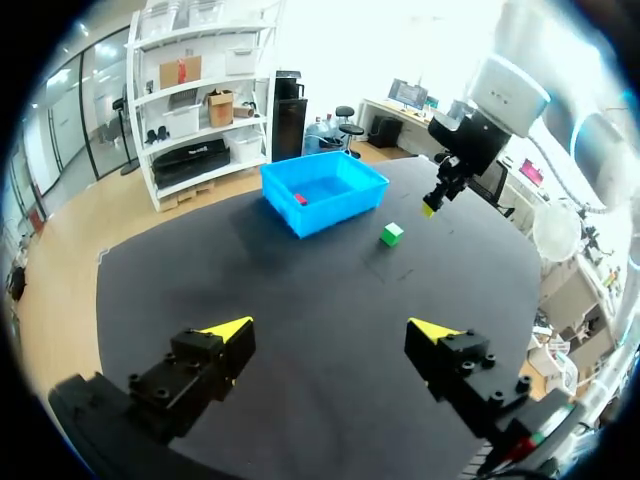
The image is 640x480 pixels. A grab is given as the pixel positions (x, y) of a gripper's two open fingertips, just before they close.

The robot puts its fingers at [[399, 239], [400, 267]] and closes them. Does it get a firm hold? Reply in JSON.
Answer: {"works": false, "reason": "finger_hits_object"}

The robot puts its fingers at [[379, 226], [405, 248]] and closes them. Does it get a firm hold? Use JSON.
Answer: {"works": true}

